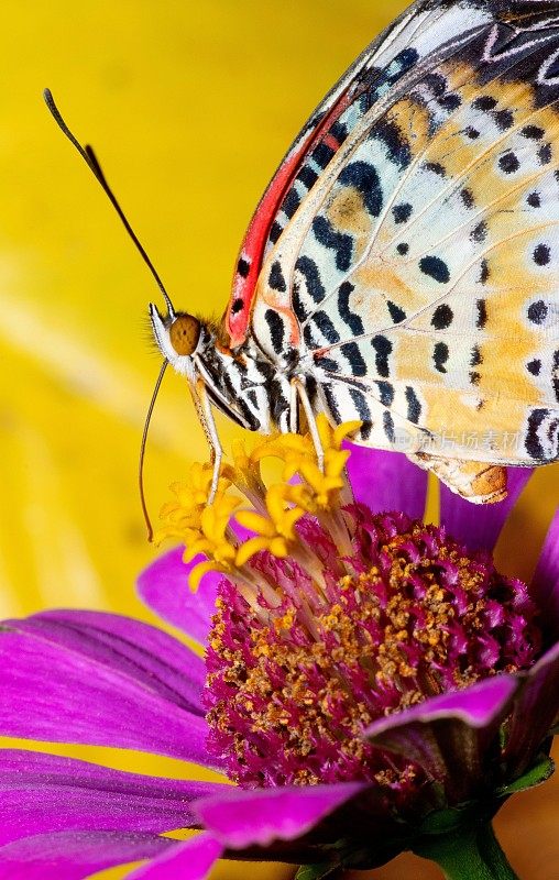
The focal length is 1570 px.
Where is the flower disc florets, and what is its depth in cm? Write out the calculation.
Pixel: (336, 617)
Opposite edges: (204, 472), (422, 782)
Apparent span = sqrt((422 - 204)^2 + (782 - 472)^2) = 379 px
True span: about 1.9 cm
Distance = focal length * true span / apparent span = 1570 * 1.9 / 379 = 7.9 cm
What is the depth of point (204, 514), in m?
0.082
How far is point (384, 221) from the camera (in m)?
0.084
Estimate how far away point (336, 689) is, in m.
0.076
